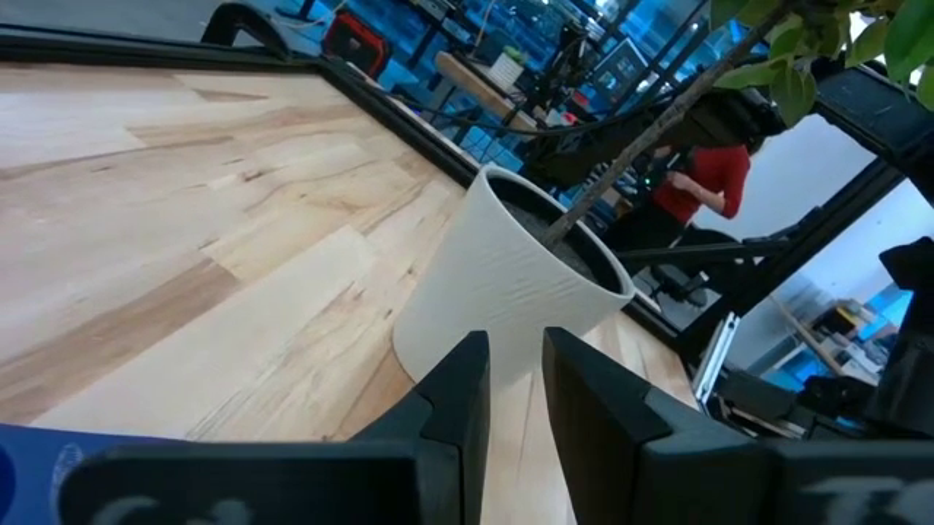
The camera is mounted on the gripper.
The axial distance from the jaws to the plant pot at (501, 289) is 16.1 centimetres.
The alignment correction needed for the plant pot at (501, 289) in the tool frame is 0.7 centimetres right and 5.2 centimetres down.
